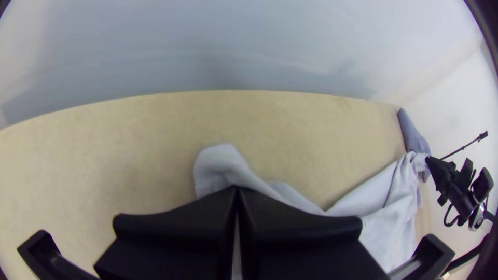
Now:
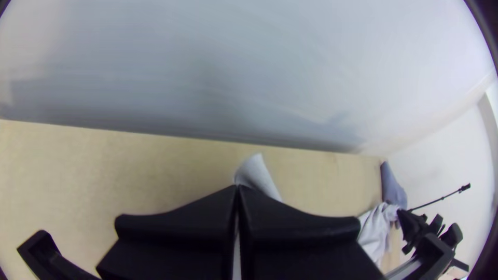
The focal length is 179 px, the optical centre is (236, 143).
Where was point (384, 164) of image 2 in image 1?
[401, 112]
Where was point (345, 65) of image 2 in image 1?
[334, 2]
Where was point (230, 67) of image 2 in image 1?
[207, 23]
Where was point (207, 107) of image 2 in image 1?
[195, 74]
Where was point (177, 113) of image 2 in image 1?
[166, 88]
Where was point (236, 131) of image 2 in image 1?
hidden
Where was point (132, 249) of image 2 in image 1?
on the gripper
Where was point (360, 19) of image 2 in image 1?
out of view
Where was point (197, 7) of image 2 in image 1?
out of view
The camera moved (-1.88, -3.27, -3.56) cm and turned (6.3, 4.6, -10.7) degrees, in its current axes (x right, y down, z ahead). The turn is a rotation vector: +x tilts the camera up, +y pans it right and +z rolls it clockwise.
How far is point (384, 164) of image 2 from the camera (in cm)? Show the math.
Same point in image 1: (401, 112)
Lens distortion: too large to triangulate
Depth by eye ≈ 46.3 cm
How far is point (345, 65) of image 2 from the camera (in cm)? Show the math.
Same point in image 1: (334, 2)
Lens distortion: too large to triangulate
Depth by eye ≈ 26.4 cm
